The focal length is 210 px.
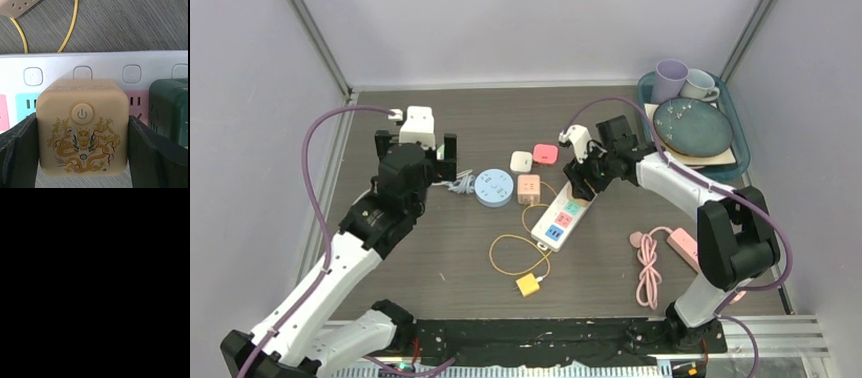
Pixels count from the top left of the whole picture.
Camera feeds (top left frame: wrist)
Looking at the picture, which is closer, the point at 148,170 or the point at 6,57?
the point at 148,170

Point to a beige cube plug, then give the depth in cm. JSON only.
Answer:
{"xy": [81, 132], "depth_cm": 12.5}

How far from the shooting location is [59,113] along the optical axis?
12.4cm

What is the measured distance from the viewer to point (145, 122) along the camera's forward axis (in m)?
0.185

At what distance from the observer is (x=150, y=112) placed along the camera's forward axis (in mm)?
176

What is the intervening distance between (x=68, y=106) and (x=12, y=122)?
0.086 m

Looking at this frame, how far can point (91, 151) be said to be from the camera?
127 millimetres

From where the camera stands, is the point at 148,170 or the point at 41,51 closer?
the point at 148,170

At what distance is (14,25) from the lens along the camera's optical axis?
199 mm

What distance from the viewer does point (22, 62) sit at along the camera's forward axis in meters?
0.173

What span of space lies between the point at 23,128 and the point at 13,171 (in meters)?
0.027

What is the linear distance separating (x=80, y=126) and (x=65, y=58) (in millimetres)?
70

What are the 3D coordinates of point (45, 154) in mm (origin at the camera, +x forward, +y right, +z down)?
(126, -30, 37)

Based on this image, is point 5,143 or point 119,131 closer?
point 5,143

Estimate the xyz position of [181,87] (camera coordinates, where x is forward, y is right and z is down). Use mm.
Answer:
(143, 59, -5)

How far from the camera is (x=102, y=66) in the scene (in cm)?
17.4

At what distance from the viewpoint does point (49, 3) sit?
0.638 feet

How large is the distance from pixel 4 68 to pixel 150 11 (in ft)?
0.462
